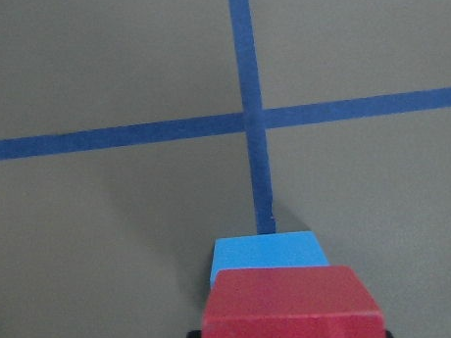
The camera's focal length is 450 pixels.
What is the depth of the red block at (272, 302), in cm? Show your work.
Physical size ≈ 5.1 cm
Edges: (207, 302), (375, 302)
Apparent size = 375 - 207 = 168 px
Depth = focal length × physical size / apparent size = 450 × 5.1 / 168 = 13.7 cm
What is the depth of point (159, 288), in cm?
23.3
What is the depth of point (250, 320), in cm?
13.1
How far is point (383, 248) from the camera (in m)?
0.237
